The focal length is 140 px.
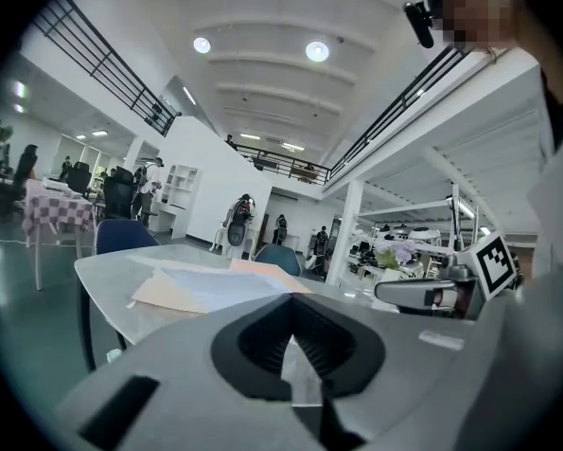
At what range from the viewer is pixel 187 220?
3.50 metres

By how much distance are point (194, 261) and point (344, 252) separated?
9.027 feet

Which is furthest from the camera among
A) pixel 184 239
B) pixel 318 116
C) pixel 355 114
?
pixel 318 116

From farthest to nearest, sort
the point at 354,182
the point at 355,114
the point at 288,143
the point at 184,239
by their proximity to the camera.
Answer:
the point at 288,143
the point at 355,114
the point at 184,239
the point at 354,182

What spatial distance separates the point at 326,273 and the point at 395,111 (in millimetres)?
3697

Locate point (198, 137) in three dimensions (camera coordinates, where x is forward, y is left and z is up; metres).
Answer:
(3.609, 2.547, 2.636)

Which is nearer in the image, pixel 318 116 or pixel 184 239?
pixel 184 239

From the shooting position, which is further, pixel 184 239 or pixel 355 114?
pixel 355 114

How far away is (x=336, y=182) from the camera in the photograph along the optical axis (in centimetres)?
393.1

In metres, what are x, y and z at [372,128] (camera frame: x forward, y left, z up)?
(2.521, -2.047, 2.221)

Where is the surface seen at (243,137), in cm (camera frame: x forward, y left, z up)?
(756.9, 228.1, 517.2)

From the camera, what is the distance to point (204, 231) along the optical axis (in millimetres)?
3634

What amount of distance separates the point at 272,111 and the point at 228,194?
486.3cm

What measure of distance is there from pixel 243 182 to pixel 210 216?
4.219 feet

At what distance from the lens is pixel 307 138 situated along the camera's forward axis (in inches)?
272.20

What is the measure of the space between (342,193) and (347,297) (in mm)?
4109

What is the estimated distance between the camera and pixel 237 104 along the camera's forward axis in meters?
5.43

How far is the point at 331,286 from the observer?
0.78 m

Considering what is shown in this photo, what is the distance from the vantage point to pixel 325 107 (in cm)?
453.2

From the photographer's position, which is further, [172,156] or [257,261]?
[172,156]

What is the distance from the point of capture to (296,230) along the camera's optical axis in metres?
5.79

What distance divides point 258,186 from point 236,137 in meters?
5.92

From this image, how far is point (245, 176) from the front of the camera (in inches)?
148.26
